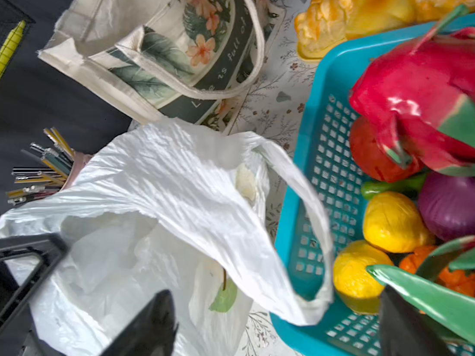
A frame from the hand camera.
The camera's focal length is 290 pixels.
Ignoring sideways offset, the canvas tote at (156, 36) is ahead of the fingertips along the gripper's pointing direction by 27.6 cm.
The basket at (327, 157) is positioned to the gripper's right.
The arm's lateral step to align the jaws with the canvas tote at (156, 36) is 13.1 cm to the left.
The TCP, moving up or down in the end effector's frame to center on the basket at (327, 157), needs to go 5.2 cm down.
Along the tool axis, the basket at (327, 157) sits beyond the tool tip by 18.3 cm.
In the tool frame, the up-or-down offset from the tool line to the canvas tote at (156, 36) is 3.9 cm up.
